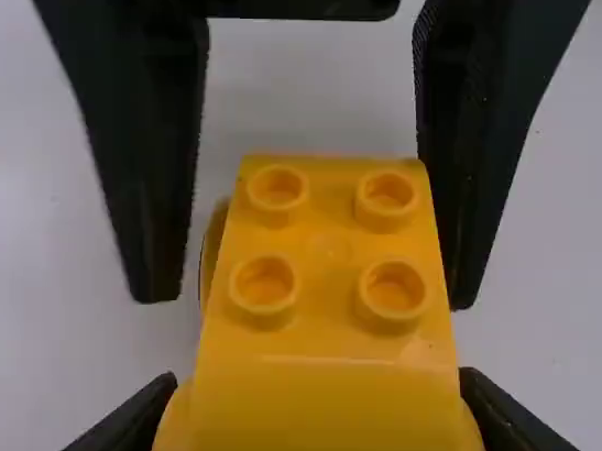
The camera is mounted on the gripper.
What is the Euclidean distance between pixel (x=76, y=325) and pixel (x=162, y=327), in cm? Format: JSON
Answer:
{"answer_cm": 2}
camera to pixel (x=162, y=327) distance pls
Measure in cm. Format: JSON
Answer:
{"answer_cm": 12}
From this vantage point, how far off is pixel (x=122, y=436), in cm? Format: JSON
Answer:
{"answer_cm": 7}
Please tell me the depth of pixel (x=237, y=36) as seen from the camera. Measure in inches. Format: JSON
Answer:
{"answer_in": 8}
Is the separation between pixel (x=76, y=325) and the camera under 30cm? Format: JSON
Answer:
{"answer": true}
